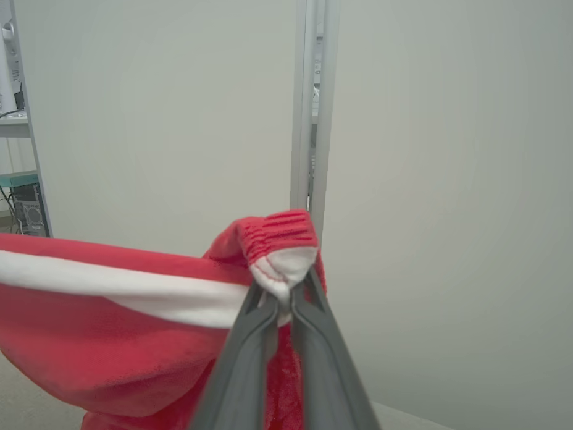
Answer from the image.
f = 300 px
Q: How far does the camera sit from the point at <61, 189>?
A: Around 41.1 inches
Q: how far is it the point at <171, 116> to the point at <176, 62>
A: Around 4.8 inches
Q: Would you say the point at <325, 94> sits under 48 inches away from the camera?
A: Yes
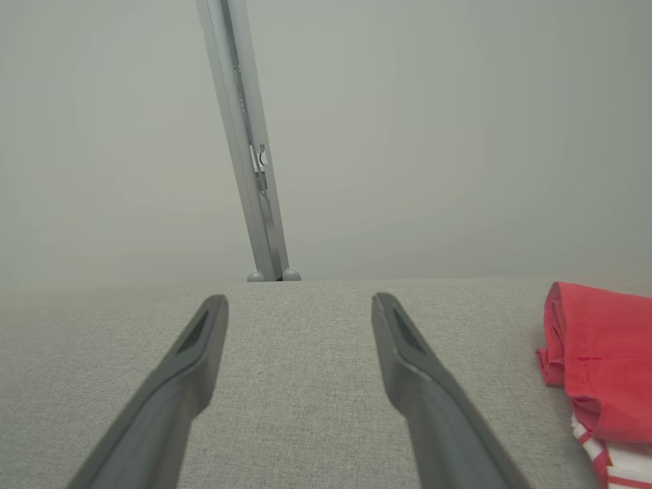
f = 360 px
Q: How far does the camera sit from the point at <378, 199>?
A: Around 26.2 inches
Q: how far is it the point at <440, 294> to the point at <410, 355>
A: Around 12.0 inches
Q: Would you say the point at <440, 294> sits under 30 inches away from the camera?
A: Yes
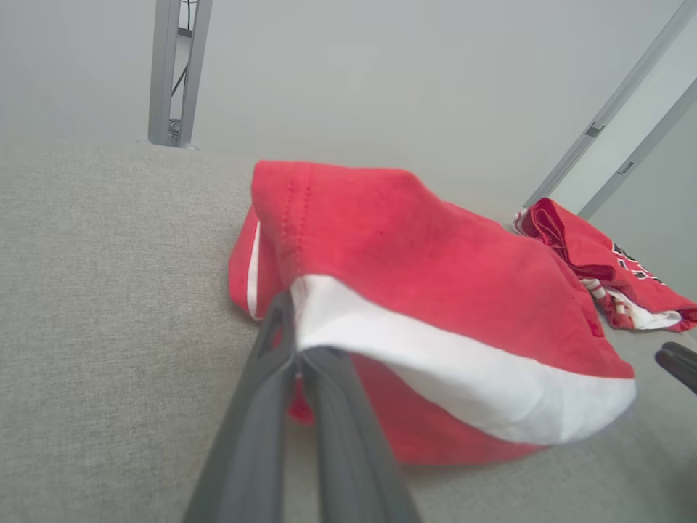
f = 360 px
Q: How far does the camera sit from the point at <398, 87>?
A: Around 27.8 inches
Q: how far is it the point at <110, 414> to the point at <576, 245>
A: Around 17.7 inches
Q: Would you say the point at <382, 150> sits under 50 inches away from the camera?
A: Yes
